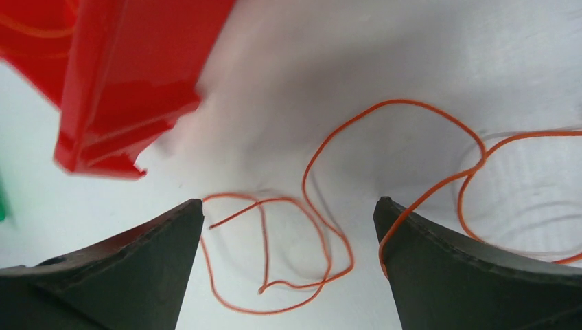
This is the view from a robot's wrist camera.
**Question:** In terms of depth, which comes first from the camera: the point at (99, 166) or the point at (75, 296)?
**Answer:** the point at (75, 296)

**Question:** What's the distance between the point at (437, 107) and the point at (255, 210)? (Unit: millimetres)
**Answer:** 124 millimeters

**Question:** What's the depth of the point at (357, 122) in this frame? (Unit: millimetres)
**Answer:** 148 millimeters

